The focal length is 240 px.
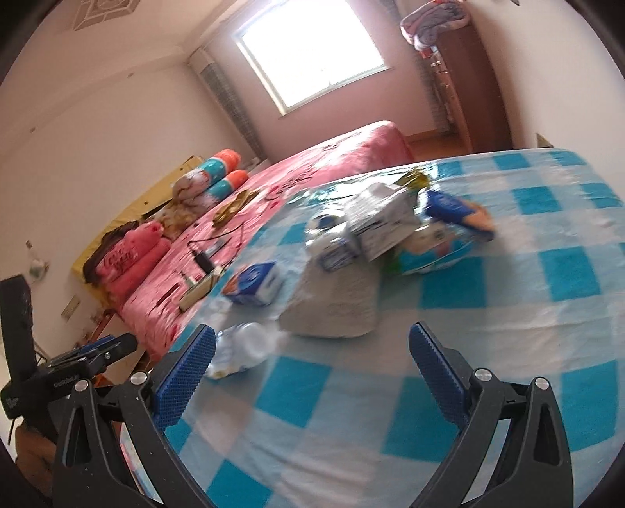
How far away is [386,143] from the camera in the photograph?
1188 millimetres

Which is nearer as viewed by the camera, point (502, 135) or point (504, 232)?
point (504, 232)

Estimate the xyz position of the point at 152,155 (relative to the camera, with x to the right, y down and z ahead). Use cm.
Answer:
(-179.0, -114.5, 203.9)

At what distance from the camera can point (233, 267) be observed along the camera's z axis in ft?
1.25

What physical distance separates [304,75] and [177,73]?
5.876ft

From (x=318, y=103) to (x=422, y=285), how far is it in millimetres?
2817

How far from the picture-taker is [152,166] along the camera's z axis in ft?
6.71

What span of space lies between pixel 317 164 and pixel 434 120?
5.819 feet

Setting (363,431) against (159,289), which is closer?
(363,431)

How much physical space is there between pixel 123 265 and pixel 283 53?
109.09 inches

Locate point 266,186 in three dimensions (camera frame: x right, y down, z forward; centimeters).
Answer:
(-27.6, -41.8, 133.3)

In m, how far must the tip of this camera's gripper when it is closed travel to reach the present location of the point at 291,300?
0.10

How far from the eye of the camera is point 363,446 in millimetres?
114

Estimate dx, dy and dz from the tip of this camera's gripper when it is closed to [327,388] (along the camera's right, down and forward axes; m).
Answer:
(0.008, 0.059, 0.031)

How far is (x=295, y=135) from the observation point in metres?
2.73

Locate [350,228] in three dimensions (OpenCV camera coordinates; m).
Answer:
(0.029, -0.025, 0.194)

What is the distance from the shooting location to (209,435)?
159 millimetres

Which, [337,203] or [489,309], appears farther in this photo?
[337,203]

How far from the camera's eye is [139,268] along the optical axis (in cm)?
142.8

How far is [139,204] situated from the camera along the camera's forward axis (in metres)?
1.88

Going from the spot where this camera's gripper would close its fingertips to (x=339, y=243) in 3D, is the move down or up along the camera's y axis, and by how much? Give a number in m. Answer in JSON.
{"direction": "up", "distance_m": 0.050}

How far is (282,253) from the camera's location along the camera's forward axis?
13.64 inches

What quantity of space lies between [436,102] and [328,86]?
1210 mm

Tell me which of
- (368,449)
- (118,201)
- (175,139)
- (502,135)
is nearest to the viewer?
(368,449)

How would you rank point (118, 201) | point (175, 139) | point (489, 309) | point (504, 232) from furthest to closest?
point (175, 139) → point (118, 201) → point (504, 232) → point (489, 309)

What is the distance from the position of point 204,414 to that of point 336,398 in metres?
0.14

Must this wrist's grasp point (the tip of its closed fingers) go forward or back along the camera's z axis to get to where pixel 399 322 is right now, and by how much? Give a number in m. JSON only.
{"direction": "forward", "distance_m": 0.046}
